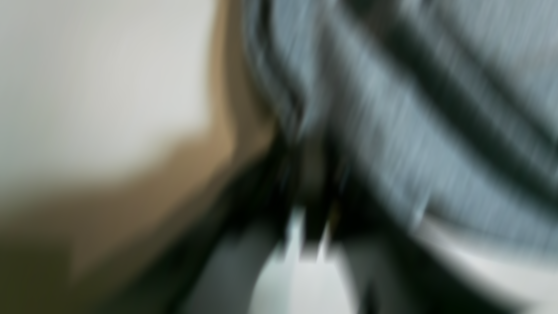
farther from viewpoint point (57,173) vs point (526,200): point (526,200)
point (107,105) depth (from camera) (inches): 4.6
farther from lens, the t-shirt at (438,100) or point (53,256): t-shirt at (438,100)
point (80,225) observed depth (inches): 4.5
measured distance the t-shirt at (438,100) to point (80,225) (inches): 6.7
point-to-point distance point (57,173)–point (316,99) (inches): 4.0
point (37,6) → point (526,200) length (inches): 10.1
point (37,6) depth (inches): 4.4
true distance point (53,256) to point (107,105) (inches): 2.3
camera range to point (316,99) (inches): 5.0
